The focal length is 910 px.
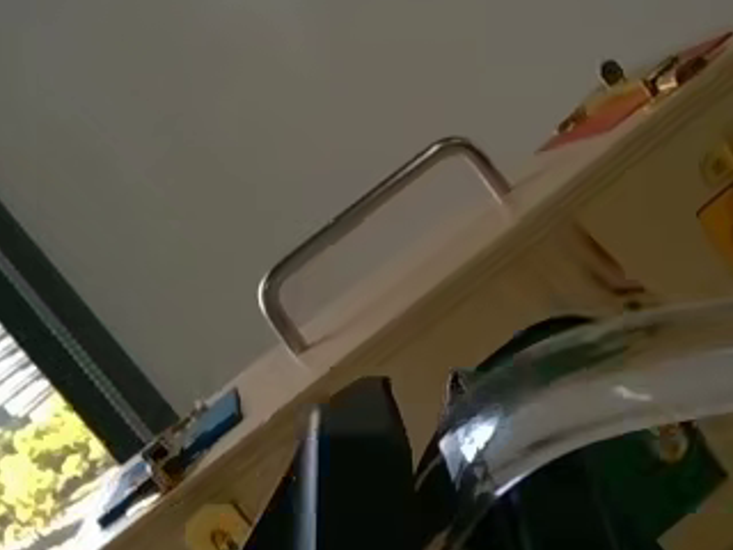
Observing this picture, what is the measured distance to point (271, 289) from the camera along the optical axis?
309 mm

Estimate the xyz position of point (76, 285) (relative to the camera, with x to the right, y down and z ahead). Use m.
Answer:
(-0.198, 0.008, 0.610)

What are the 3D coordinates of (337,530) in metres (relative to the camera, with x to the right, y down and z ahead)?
(-0.002, 0.019, 0.067)

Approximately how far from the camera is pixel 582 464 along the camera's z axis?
73mm

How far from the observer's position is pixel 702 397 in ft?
0.262

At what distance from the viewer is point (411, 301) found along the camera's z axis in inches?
10.14

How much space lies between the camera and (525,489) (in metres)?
0.071

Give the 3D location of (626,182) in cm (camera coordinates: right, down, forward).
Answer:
(7.6, -2.6, 26.8)

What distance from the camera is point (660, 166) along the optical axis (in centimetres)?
26.9

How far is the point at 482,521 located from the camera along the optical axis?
0.073 metres

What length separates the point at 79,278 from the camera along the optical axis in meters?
0.609

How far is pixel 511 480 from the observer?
73 mm
